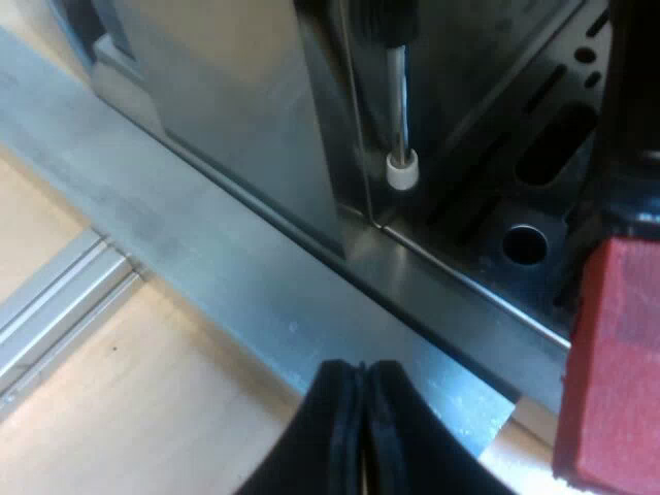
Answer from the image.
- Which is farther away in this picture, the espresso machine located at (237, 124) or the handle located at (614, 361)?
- the espresso machine
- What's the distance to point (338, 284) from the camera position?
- 27.2 cm
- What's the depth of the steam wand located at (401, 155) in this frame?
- 24.2 cm
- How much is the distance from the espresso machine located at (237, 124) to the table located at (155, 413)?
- 14.7 cm
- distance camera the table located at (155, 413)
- 30.3 cm
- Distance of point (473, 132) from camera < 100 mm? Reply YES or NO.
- NO
